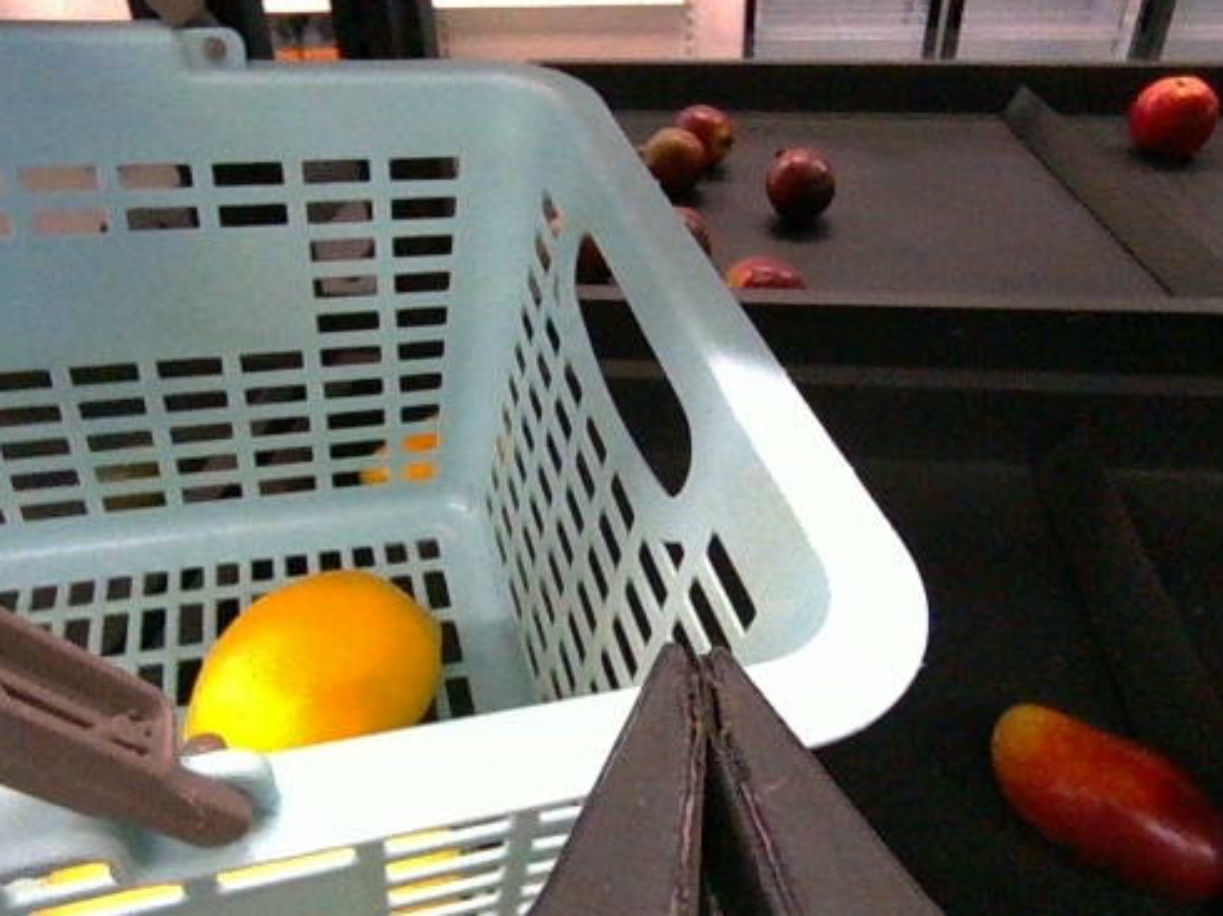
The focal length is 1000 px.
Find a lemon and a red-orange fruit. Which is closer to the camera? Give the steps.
Lemon: at (313, 657), depth ≈ 30.7 cm
Red-orange fruit: at (1109, 794), depth ≈ 48.9 cm
Comparison: 30.7 < 48.9
Closer to the camera: lemon
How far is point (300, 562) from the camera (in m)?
0.42
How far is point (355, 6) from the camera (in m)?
0.68
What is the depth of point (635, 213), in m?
0.28
